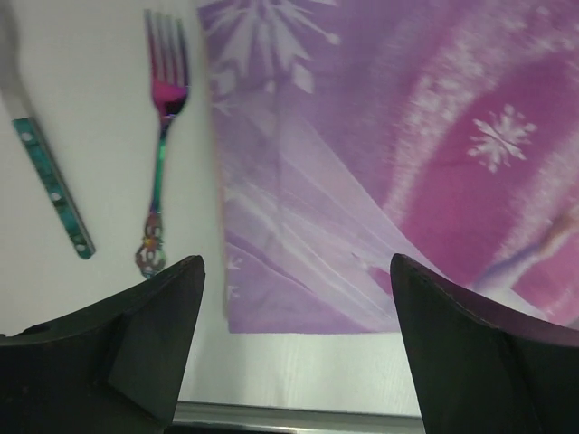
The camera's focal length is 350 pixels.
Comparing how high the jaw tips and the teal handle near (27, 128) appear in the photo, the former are lower.
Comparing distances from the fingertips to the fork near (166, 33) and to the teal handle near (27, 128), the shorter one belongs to the fork.
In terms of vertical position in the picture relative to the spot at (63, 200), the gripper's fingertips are further down.
